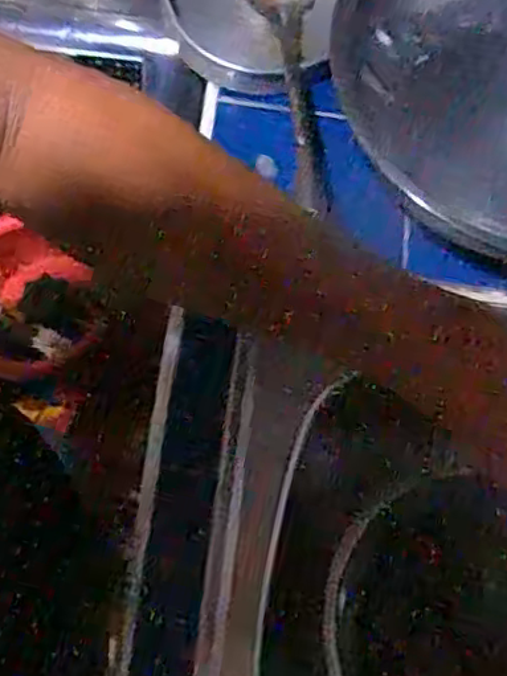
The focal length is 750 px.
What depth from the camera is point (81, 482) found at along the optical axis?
49.7 cm

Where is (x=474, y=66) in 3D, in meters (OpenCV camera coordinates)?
(0.238, -0.292, 0.797)

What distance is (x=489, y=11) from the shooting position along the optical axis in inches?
29.52

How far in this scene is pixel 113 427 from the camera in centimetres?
49.9

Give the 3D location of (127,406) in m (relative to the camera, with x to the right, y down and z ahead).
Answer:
(-0.083, 0.045, 0.501)

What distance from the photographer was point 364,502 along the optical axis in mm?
687

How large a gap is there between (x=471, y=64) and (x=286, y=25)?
0.204m

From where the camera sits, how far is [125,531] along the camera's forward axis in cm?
54.2

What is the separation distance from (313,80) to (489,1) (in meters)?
0.200

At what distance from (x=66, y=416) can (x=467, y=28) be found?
0.585m

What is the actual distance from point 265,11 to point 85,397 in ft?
1.627

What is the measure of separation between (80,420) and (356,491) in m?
0.298

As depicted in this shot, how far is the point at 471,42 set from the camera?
0.781 m

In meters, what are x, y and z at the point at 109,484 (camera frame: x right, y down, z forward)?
(-0.098, 0.100, 0.518)

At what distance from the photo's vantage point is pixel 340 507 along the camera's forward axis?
0.691 meters

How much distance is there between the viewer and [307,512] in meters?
0.693

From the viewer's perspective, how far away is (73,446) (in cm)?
48.3

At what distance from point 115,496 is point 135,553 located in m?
0.061
